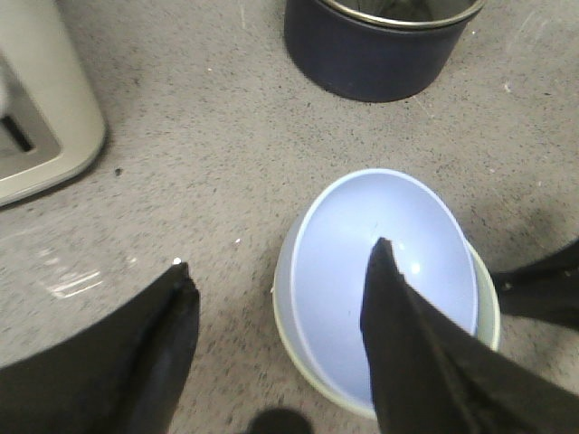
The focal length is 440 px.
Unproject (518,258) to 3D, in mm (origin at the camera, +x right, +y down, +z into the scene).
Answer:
(178, 48, 348)

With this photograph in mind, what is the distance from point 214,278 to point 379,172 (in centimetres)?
14.0

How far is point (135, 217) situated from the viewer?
338 millimetres

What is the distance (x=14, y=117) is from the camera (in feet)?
0.846

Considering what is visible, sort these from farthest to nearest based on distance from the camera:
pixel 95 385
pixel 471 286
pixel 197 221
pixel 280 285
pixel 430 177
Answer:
pixel 430 177, pixel 197 221, pixel 471 286, pixel 280 285, pixel 95 385

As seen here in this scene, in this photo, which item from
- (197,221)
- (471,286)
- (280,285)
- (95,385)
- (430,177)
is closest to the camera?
(95,385)

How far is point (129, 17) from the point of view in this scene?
0.440 meters

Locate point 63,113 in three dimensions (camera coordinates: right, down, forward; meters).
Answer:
(-0.143, -0.053, 0.283)

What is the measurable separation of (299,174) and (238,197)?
5.6 cm

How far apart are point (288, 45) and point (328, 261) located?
0.779 feet

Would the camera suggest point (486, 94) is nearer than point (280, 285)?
No

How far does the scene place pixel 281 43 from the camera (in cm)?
44.1

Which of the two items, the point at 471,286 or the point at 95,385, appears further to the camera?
the point at 471,286

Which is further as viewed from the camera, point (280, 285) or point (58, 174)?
point (58, 174)

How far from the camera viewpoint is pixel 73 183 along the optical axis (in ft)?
1.137

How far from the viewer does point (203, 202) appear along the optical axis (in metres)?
0.349

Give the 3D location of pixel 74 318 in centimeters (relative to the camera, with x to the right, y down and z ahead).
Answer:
(-14.3, 8.1, 29.8)

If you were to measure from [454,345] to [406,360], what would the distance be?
0.050 ft

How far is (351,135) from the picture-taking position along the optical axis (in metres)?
0.394

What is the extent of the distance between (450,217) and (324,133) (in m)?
0.146

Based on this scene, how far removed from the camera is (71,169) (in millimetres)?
320

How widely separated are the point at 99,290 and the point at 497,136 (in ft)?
1.166

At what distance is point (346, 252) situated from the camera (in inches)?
11.73
